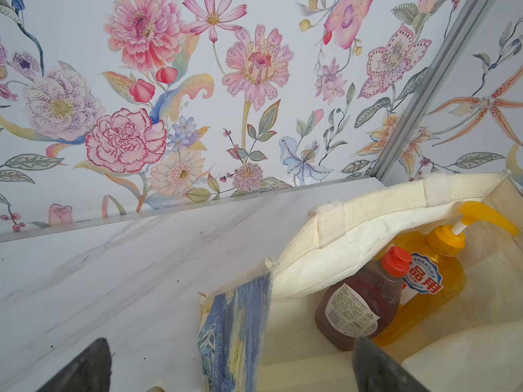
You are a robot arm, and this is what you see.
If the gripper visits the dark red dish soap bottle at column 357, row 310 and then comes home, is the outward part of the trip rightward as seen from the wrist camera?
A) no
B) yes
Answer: B
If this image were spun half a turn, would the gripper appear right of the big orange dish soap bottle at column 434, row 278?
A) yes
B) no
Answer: A
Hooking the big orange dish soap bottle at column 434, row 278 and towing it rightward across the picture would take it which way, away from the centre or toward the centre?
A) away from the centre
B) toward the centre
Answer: A
